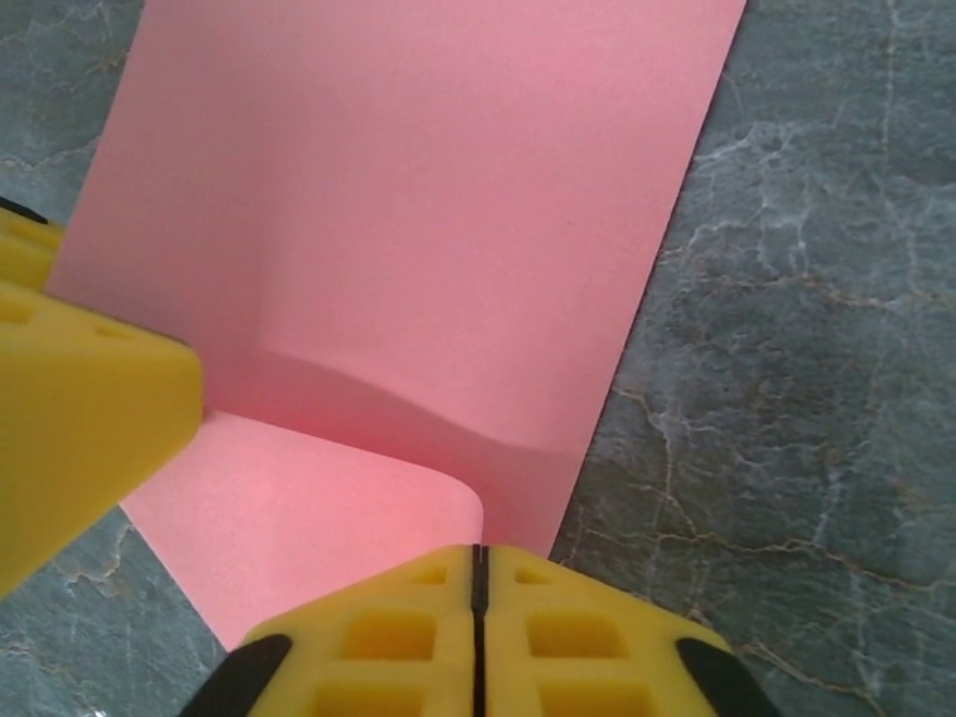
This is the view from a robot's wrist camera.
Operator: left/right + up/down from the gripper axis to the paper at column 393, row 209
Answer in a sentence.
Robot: Aligning the claw with the paper at column 393, row 209 in gripper coordinates takes 17 millimeters left and 49 millimeters up.
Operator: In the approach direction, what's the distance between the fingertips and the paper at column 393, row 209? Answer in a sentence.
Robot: For the fingertips to be even with the paper at column 393, row 209, the arm must advance 42 millimeters.
